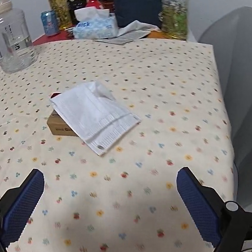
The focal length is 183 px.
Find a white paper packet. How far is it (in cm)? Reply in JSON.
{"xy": [94, 117], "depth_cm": 23.1}
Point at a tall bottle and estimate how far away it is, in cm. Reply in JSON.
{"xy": [175, 4], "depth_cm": 43.2}
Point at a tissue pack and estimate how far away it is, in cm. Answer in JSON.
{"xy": [95, 27], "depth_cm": 52.4}
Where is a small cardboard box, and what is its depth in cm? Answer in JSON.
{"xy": [61, 124], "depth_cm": 24.5}
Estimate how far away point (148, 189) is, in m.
0.188
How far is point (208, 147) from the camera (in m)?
0.215
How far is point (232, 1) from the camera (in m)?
0.627
